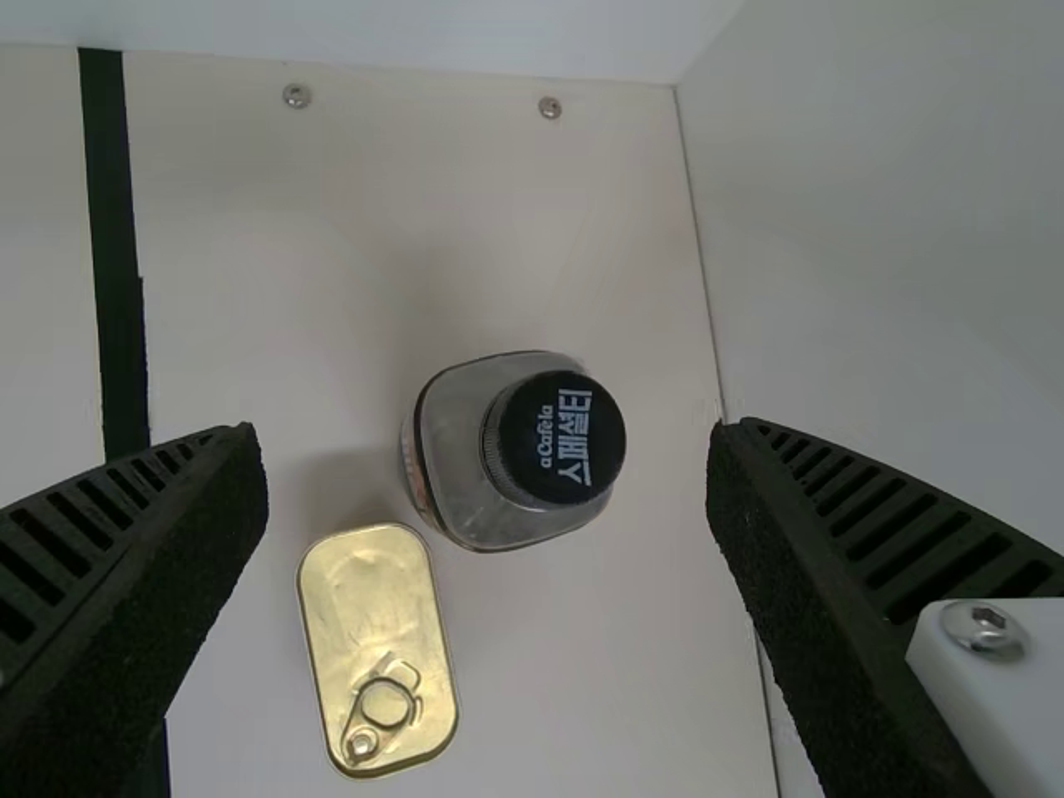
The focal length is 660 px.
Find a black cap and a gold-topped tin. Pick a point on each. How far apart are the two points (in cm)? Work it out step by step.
Black cap: at (552, 439), depth ≈ 18.0 cm
Gold-topped tin: at (368, 591), depth ≈ 26.9 cm
Offset across the image ≈ 10.0 cm
Depth offset = 26.9 - 18.0 = 8.9 cm
Distance = sqrt(offset across the image^2 + depth offset^2) = sqrt(10.0^2 + 8.9^2) = 13.4 cm
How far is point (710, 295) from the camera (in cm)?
39.2
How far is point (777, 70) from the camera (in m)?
0.32
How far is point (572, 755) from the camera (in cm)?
33.2
